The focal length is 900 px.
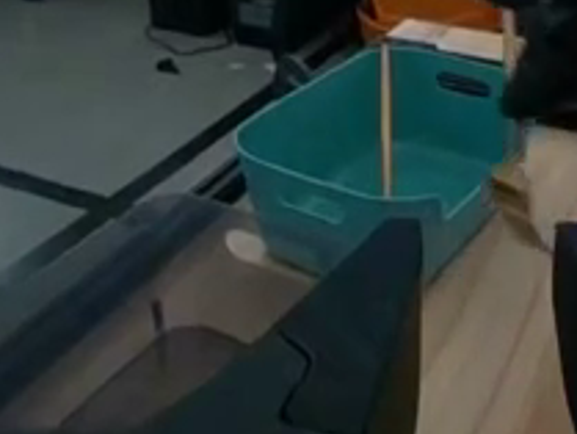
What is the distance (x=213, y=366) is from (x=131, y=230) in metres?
0.12

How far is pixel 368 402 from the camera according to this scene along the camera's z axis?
65 millimetres

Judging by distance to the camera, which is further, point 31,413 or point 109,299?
point 109,299

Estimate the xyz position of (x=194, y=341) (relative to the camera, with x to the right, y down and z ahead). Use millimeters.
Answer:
(-49, 67, 515)

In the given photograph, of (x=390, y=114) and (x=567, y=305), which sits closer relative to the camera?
(x=567, y=305)

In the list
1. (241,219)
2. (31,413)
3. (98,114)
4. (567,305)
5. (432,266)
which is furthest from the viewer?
(98,114)

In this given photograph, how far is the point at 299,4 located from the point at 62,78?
0.80 meters

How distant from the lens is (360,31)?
3.05 metres

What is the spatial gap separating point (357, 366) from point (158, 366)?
0.44 m

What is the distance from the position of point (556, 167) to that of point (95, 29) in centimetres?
287.3

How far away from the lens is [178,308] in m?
0.54

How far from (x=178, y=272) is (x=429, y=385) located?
176 millimetres

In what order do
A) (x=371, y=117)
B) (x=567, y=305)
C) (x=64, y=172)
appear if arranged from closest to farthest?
(x=567, y=305) < (x=371, y=117) < (x=64, y=172)

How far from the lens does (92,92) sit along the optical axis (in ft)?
9.38

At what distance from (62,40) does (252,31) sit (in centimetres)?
67.2

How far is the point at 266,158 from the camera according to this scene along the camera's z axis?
0.58 m

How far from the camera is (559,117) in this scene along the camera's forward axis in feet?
2.36

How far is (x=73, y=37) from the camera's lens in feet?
10.64

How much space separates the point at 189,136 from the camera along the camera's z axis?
8.483 feet

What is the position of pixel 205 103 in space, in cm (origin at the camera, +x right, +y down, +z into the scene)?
(-24.3, -34.7, 275.7)

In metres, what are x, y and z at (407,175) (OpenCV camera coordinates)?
(0.088, -0.031, 0.655)

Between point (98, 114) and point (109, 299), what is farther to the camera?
point (98, 114)

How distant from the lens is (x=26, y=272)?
2079 mm
